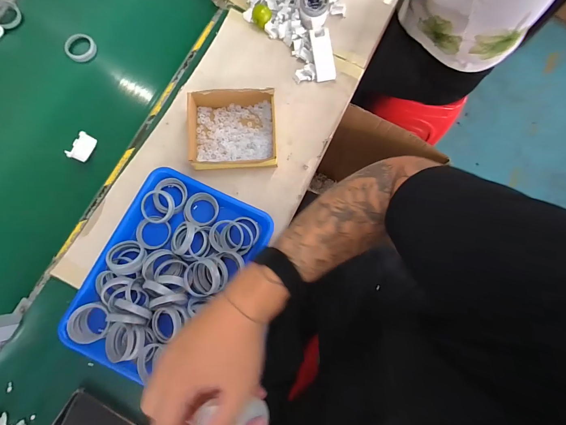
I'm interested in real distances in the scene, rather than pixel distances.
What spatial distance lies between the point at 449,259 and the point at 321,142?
0.343 metres

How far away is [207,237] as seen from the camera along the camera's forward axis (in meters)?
0.509

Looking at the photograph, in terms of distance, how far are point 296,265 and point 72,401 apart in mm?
478

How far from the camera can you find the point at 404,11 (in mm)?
788

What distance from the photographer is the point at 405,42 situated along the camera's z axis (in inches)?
31.31

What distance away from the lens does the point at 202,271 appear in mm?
494

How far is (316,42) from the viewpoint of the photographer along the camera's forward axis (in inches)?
23.51

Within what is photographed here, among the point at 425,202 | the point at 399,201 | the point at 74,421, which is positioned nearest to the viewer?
the point at 425,202

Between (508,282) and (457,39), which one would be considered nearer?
(508,282)

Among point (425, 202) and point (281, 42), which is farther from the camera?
point (281, 42)

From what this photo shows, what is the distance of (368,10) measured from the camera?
2.128 feet

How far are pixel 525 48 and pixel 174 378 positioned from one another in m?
2.478

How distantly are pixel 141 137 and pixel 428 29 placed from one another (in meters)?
0.737

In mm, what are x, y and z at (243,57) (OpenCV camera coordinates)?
(-84, -334, 614)

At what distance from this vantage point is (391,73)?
0.871 metres

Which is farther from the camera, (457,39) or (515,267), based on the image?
(457,39)

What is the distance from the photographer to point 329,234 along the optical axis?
0.301 m

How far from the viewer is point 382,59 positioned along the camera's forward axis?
34.15 inches

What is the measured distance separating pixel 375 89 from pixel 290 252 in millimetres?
830

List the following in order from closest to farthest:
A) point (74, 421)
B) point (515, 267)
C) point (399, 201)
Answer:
point (515, 267)
point (399, 201)
point (74, 421)

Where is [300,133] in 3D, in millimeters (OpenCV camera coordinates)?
(35, -162, 584)

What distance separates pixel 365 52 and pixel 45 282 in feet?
2.551

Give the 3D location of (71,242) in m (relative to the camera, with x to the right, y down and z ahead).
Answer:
(-0.389, 0.056, 0.525)
